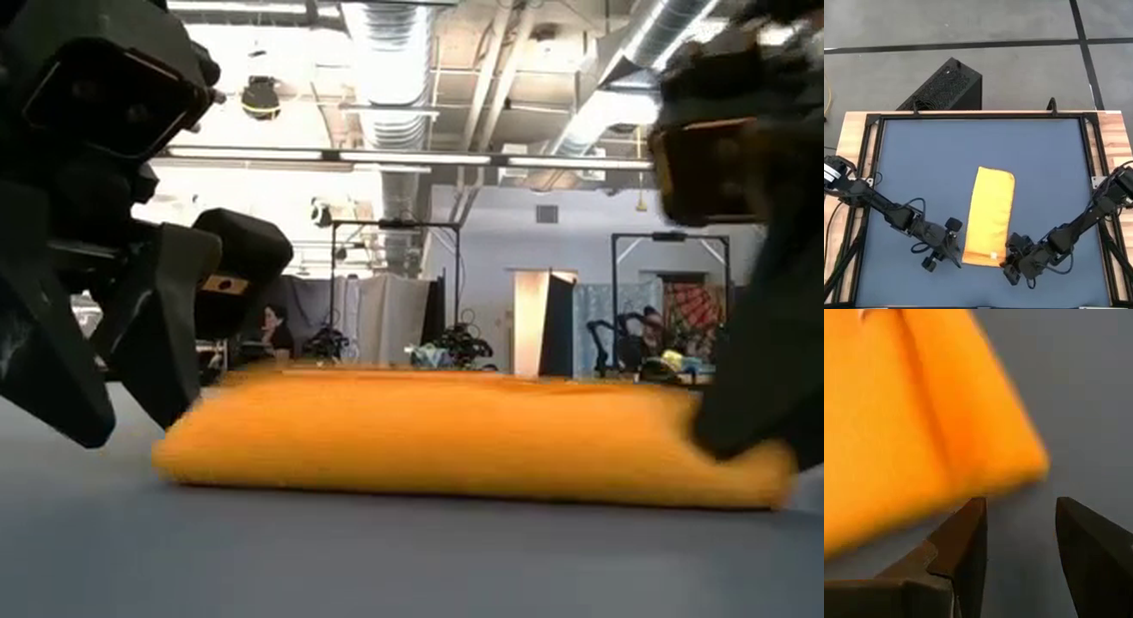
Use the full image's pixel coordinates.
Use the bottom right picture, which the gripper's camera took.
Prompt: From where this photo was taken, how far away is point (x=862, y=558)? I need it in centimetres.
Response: 13.3 cm

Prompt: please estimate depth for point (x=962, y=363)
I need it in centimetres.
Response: 15.0 cm

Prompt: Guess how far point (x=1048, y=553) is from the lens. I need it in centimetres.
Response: 12.6 cm

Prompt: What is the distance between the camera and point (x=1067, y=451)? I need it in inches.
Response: 5.7 in

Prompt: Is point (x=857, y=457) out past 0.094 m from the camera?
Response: yes

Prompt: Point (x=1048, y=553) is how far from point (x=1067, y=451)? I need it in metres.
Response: 0.046 m

